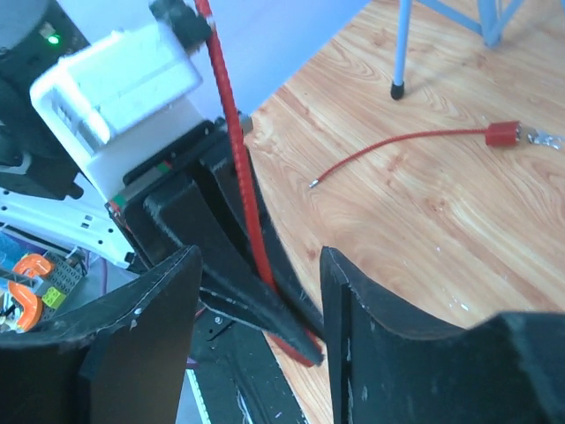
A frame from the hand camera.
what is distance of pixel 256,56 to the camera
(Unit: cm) Roughly 73 centimetres.
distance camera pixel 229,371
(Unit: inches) Its depth is about 20 inches.
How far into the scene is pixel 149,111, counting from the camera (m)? Its depth is about 0.12 metres.
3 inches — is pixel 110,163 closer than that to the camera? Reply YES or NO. NO
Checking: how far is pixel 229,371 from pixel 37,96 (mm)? Close to 454 millimetres.
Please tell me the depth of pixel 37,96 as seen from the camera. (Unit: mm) Maybe 121 millimetres.
